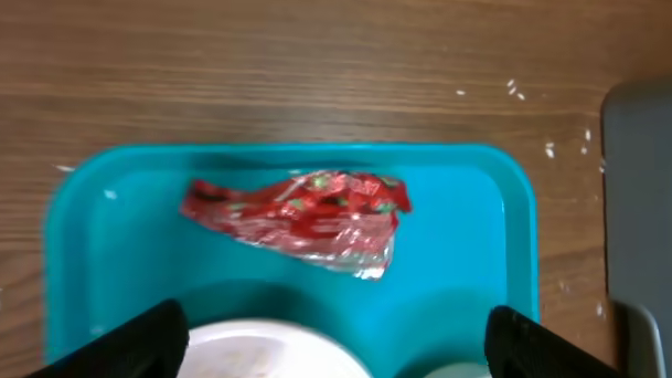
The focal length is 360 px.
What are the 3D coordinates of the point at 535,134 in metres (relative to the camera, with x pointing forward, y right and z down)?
(0.273, 0.153, -0.042)

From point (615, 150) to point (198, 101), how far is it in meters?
0.31

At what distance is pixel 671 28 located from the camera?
0.30 metres

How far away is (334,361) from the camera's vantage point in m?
0.22

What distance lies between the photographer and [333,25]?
242mm

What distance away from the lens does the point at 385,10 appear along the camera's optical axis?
0.819ft

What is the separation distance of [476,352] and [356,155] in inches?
6.57

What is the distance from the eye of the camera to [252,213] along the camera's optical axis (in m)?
0.20

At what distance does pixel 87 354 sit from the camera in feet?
0.21

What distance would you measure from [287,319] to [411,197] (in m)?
0.12

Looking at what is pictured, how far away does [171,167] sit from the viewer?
21.4 cm

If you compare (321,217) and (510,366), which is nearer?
(510,366)

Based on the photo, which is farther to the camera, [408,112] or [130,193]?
[408,112]

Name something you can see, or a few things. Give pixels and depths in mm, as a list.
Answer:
- red-and-silver wrapper [302,221]: 200 mm

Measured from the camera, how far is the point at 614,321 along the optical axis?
0.29 meters

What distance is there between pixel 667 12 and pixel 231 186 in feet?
1.26

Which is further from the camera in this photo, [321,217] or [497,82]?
[497,82]

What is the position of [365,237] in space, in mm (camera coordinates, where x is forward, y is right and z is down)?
(205, 17, 28)
